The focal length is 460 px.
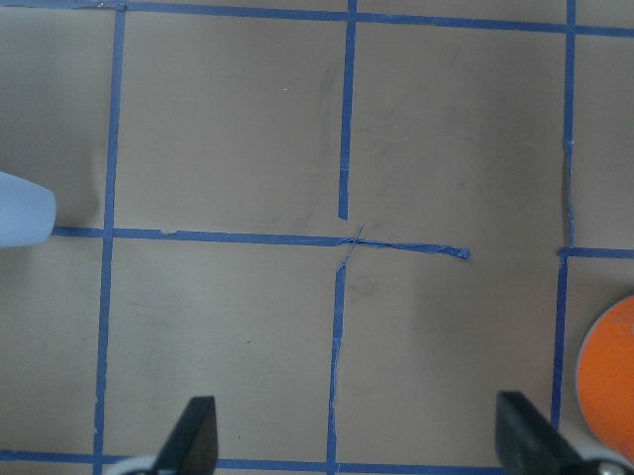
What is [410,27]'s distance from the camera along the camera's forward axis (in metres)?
0.485

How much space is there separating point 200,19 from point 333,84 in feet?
0.508

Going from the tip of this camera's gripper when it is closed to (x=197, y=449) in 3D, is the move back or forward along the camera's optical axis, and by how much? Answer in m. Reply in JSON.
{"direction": "back", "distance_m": 0.037}

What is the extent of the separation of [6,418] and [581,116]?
0.681 metres

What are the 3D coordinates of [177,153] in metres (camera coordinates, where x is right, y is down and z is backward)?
(-0.146, -0.089, -0.480)

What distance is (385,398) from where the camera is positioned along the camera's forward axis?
0.482 meters

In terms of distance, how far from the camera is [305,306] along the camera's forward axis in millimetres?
481

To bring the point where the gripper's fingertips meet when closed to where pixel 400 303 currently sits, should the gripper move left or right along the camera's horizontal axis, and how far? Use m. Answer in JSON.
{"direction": "right", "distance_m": 0.074}

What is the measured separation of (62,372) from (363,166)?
0.378 metres

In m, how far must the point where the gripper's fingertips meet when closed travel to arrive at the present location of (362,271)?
0.325

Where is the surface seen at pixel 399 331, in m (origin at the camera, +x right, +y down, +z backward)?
(0.085, 0.097, -0.483)

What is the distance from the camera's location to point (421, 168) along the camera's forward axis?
48.5 centimetres

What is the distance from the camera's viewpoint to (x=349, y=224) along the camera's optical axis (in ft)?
1.583

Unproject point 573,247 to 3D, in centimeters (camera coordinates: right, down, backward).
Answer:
(27.0, 0.9, -48.7)

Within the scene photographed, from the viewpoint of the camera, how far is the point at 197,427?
12.6 centimetres

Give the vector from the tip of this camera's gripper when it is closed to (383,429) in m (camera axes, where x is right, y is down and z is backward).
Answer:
(0.056, 0.142, -0.321)

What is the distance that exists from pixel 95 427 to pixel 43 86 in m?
0.359

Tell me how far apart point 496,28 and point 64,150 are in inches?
18.58

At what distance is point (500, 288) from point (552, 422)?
0.499 feet

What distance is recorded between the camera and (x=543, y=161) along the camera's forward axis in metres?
0.487

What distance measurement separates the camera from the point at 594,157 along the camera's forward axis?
48.8 cm

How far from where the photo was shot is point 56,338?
475 mm
